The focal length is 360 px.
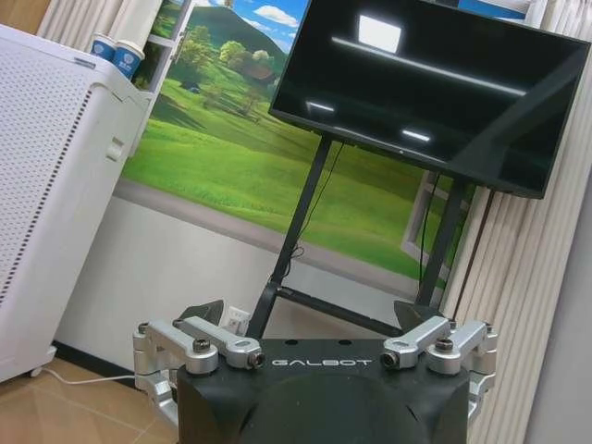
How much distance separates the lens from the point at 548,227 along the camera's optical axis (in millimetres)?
1277

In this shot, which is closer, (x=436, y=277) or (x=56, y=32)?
(x=436, y=277)

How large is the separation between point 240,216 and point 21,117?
30.38 inches

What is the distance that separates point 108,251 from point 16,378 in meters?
0.523

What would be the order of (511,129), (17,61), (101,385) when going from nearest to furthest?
(17,61) < (511,129) < (101,385)

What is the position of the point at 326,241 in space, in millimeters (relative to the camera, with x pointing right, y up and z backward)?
(144, -67, -1445)

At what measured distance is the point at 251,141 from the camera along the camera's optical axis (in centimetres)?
149.9

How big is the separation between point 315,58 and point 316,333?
3.341ft

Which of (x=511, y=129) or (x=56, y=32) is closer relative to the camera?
(x=511, y=129)

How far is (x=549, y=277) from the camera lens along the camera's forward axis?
4.117 ft

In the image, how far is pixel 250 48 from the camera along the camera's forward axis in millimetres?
1540

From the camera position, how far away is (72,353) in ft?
4.732

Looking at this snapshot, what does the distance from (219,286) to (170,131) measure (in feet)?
2.228

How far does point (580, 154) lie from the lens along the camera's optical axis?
130.5 centimetres

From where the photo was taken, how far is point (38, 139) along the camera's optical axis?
1.028m

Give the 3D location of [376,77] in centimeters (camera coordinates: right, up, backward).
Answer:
(29.5, 51.2, -124.5)

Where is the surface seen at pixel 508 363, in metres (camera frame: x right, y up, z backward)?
(0.746, -0.473, -1.229)

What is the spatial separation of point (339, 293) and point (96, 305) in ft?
3.219

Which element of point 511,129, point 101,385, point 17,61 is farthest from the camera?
point 101,385

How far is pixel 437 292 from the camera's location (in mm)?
1401

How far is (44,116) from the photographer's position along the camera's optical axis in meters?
1.034

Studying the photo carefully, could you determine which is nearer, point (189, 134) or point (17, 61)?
point (17, 61)

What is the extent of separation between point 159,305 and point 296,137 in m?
0.880
